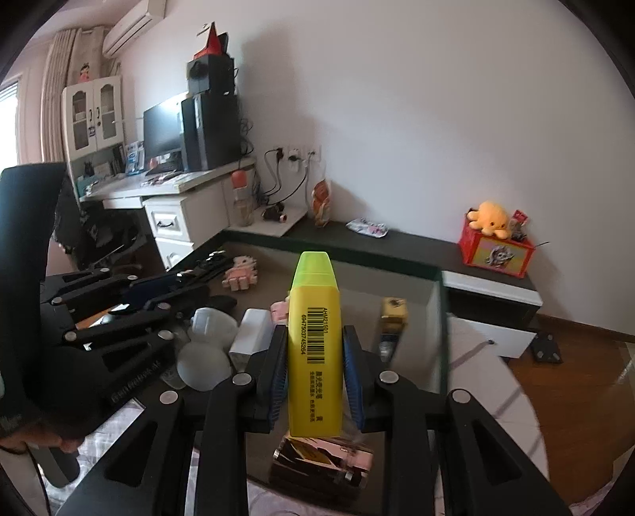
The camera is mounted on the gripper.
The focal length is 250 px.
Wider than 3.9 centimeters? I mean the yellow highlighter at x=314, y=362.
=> No
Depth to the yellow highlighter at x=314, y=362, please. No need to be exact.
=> Somewhere near 10 centimeters.
